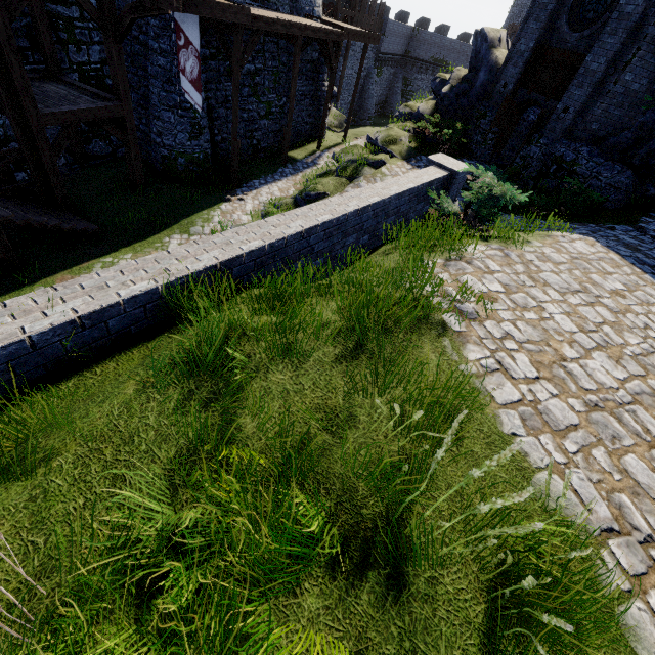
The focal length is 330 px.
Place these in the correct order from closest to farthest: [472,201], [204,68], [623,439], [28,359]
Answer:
[28,359] < [623,439] < [472,201] < [204,68]

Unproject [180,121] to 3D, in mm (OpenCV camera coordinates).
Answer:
(-5896, -8279, 13148)

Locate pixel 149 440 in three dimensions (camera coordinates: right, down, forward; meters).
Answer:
(-1.23, 0.78, 2.27)

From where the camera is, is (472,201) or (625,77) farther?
(625,77)

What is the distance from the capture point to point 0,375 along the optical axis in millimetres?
2656

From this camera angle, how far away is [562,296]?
497 centimetres

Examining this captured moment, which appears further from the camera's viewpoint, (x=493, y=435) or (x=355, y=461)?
(x=493, y=435)

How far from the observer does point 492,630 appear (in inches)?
74.4

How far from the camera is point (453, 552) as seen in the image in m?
2.14

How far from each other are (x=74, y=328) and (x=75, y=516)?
5.52 feet

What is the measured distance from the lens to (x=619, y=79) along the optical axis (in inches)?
438

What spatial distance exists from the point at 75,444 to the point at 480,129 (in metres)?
19.6

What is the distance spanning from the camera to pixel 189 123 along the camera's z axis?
43.8ft

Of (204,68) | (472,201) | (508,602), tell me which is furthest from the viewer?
(204,68)

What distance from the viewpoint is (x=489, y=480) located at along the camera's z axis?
257 cm

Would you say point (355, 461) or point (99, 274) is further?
point (99, 274)

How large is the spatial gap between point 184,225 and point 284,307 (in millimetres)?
10331

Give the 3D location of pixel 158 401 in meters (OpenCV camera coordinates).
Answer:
(-1.28, 0.56, 2.47)

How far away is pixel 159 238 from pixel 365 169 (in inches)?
338

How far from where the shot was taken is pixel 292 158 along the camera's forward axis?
748 inches

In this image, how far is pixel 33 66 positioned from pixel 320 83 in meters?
14.6

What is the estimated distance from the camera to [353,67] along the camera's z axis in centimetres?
3139

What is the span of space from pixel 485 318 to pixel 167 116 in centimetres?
1472
